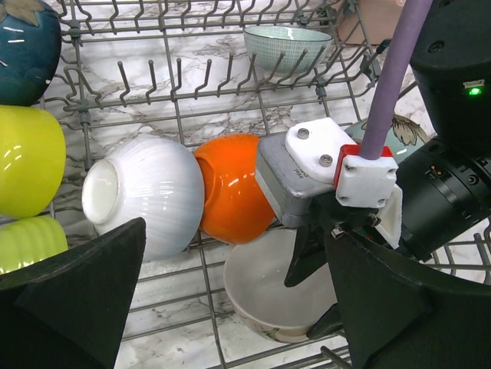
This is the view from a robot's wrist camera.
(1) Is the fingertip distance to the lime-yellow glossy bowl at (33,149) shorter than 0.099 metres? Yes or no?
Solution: no
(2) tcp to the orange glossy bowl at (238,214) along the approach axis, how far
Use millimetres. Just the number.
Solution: 78
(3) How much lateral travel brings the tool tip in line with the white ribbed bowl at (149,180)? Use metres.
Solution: left by 0.073
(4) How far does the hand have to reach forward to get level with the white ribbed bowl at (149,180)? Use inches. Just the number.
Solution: 3.1
